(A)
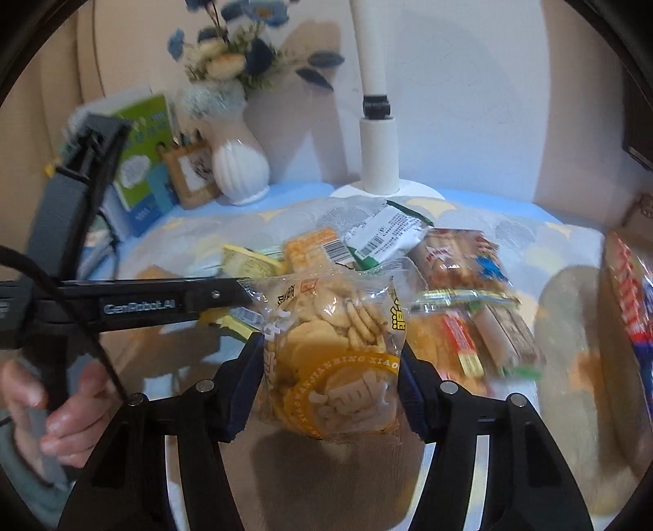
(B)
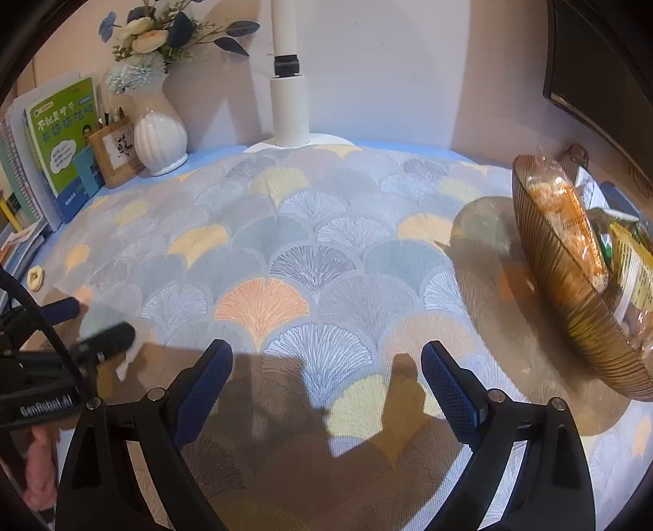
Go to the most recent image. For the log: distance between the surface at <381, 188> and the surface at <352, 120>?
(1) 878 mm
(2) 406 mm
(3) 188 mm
3

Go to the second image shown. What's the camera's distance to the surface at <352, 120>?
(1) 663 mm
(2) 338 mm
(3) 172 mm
2

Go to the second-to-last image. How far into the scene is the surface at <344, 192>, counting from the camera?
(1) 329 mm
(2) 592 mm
1

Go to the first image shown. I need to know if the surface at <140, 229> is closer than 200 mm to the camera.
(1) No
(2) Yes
1

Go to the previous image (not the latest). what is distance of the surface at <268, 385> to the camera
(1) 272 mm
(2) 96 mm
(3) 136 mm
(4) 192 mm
2

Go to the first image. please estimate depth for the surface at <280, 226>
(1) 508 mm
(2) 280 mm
2

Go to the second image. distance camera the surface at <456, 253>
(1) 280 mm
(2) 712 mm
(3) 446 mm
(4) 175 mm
4

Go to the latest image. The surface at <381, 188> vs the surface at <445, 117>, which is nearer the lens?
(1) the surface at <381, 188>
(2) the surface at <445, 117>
1

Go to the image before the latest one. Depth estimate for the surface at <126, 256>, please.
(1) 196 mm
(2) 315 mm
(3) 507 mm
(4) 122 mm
2

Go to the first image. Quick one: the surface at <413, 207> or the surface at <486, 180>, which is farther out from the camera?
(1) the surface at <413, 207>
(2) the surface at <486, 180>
2

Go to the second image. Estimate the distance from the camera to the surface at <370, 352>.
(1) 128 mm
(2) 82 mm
1

